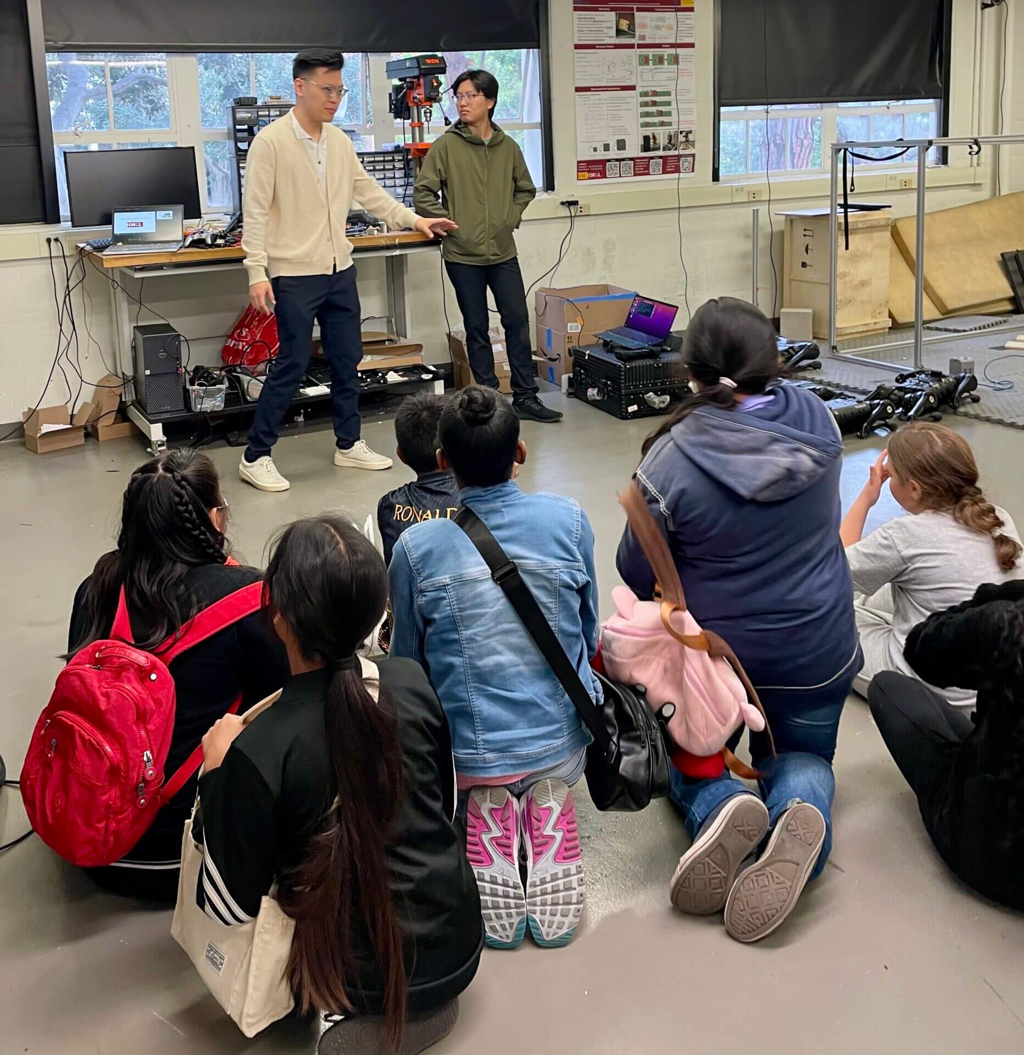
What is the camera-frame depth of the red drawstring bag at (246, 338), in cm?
588.3
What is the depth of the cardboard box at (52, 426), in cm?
561.7
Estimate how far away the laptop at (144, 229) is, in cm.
537.1
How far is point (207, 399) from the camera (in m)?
5.496
